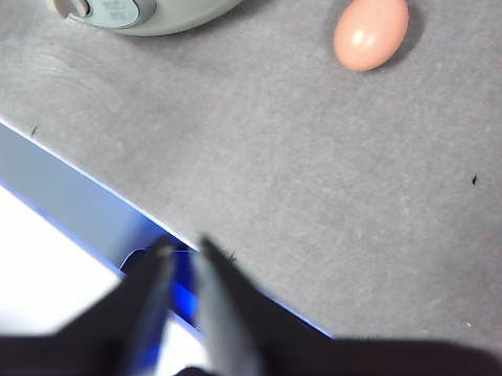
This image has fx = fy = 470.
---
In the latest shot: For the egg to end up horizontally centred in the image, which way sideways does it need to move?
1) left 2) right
1) left
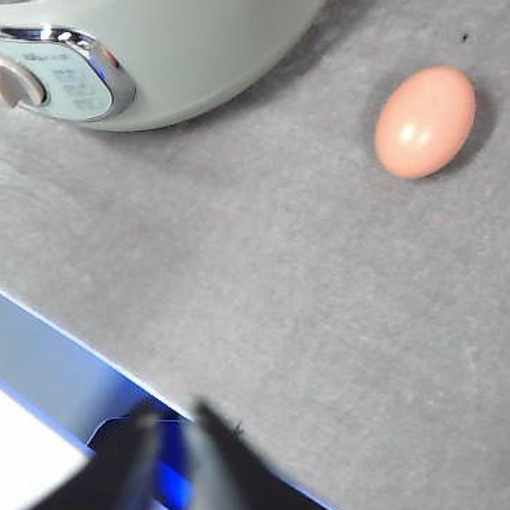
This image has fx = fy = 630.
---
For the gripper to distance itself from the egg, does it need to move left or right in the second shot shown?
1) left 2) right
1) left
